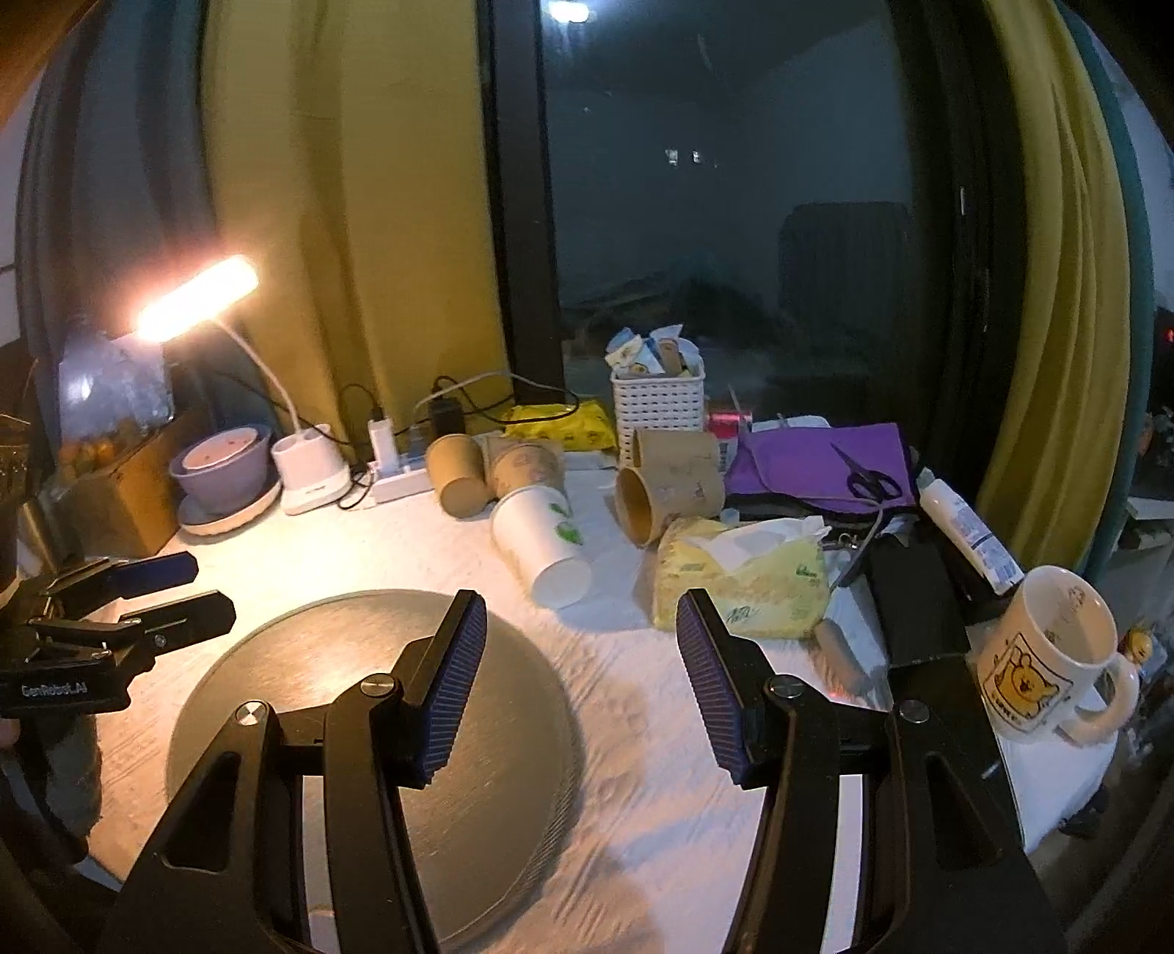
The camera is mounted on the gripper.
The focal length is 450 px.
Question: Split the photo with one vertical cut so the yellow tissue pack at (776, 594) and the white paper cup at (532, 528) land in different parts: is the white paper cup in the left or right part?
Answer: left

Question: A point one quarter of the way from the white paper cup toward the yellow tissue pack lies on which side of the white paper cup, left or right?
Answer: right

